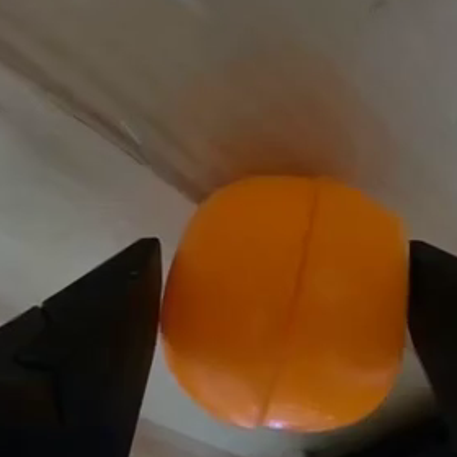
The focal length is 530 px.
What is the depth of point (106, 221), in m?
0.135
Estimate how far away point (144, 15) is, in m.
0.102
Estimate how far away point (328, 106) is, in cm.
11.7
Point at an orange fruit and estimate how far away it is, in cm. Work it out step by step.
Location: (286, 291)
Endpoints: (280, 426), (288, 176)
Size in the image = √((288 - 280)² + (426 - 176)²) = 250 px
Physical size ≈ 4.8 cm
Depth = focal length × physical size / size in the image = 530 × 4.8 / 250 = 10.2 cm
